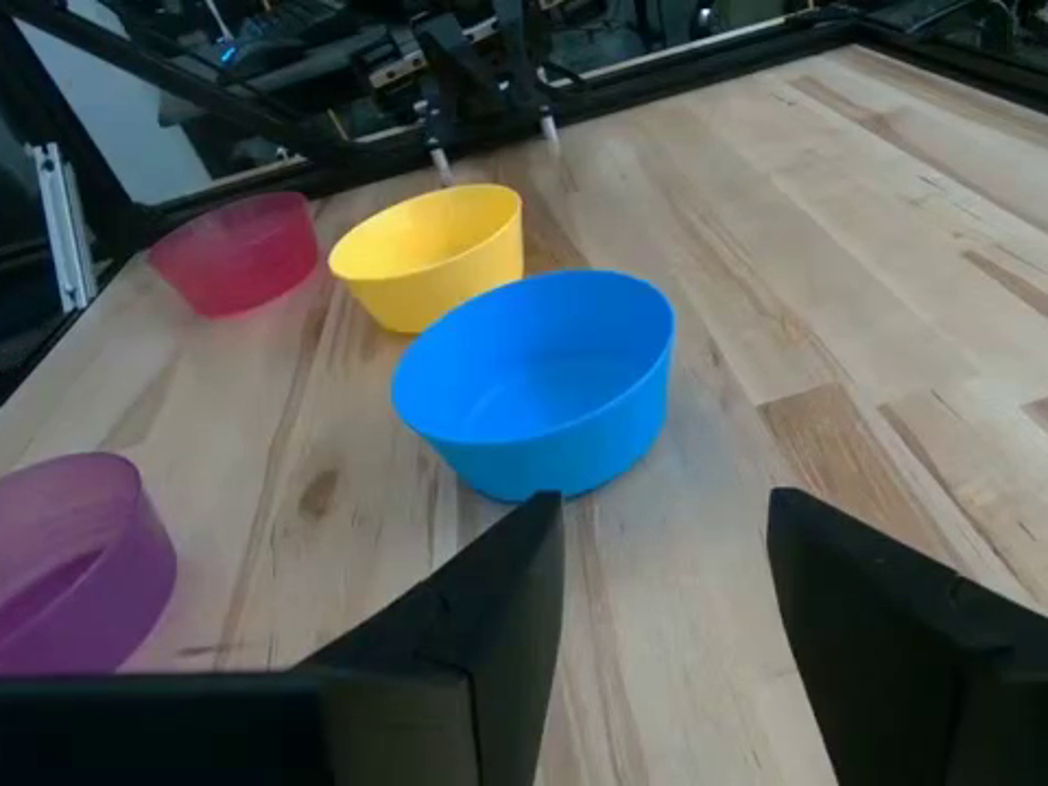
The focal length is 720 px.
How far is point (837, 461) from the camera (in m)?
0.270
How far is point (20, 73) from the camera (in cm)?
55.3
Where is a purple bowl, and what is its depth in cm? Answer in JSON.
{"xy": [36, 568], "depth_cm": 31.6}
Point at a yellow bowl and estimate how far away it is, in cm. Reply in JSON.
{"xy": [424, 282], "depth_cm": 38.0}
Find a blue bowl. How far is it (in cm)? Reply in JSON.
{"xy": [531, 383], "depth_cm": 34.9}
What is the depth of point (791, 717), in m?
0.198
